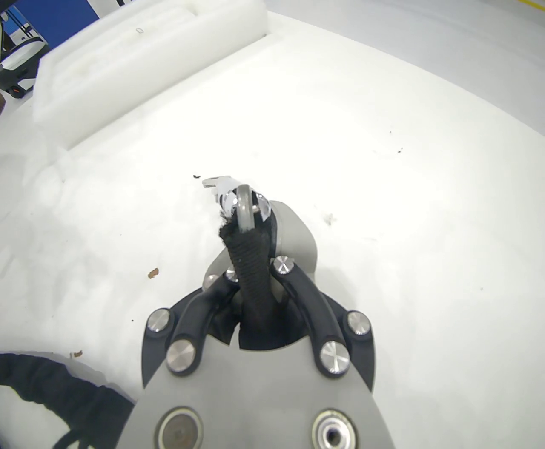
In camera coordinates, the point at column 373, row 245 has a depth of 13.5 cm.
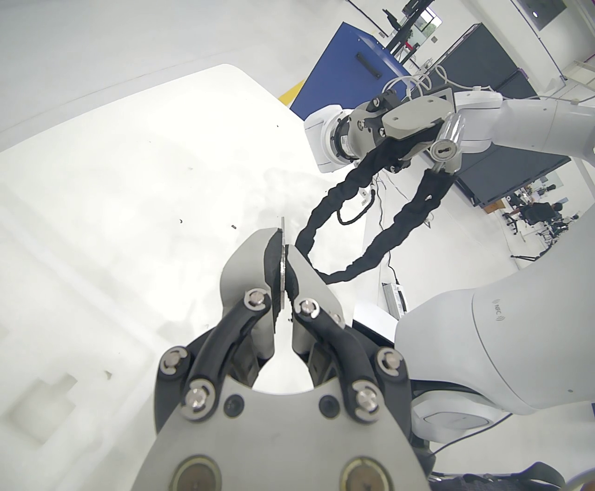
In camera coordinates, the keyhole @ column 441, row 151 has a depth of 16.3 cm.
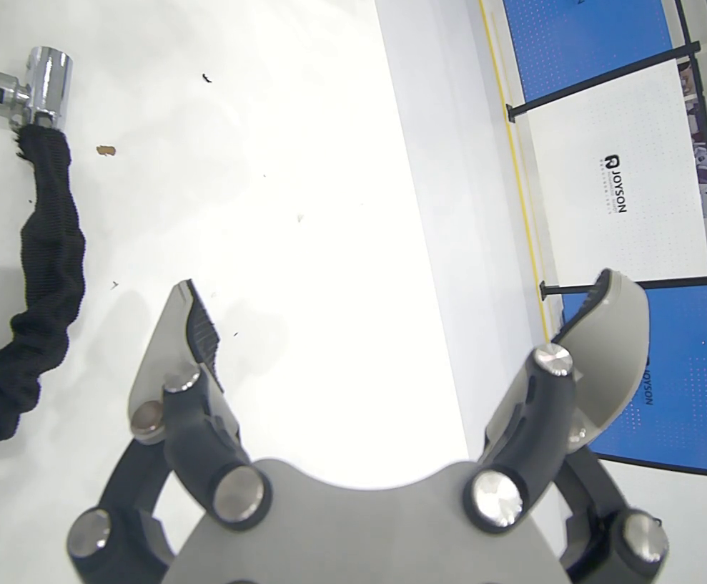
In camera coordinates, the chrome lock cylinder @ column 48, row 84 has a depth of 16.3 cm.
